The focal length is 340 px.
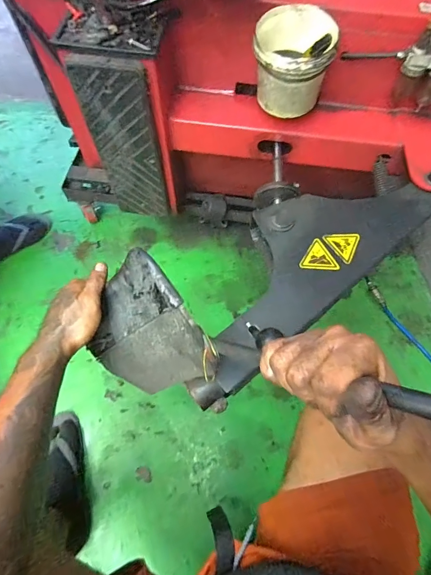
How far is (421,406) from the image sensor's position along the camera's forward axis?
0.636 feet

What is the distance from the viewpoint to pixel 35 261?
973mm

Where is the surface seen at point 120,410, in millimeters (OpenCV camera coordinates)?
(-221, 283, 823)

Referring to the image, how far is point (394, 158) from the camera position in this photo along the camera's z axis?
59.8 cm

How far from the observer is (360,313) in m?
0.901

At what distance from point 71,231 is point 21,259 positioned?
153 mm

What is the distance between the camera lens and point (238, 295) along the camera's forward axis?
93.0 centimetres

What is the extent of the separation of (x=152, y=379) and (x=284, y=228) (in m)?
0.298

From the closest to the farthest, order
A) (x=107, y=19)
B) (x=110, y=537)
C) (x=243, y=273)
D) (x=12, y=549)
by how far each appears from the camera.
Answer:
(x=12, y=549)
(x=107, y=19)
(x=110, y=537)
(x=243, y=273)

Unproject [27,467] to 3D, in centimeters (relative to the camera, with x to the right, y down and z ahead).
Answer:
(-16.6, 15.8, 31.9)

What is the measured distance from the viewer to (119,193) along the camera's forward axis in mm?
768

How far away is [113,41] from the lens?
1.605 feet

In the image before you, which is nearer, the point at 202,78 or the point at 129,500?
the point at 202,78

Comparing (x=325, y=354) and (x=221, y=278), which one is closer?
(x=325, y=354)

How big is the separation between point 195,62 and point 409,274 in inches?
31.54

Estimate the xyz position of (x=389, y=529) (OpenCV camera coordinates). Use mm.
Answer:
(213, 294, 431)

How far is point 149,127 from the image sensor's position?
58.6 centimetres

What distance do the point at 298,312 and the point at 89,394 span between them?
539 mm

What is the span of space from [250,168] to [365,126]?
1.017 ft

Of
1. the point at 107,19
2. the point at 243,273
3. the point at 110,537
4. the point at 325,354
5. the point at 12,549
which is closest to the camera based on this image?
the point at 325,354

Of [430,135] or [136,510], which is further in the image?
[136,510]

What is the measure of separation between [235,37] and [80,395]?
83.2 centimetres

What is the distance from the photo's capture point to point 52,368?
14.83 inches
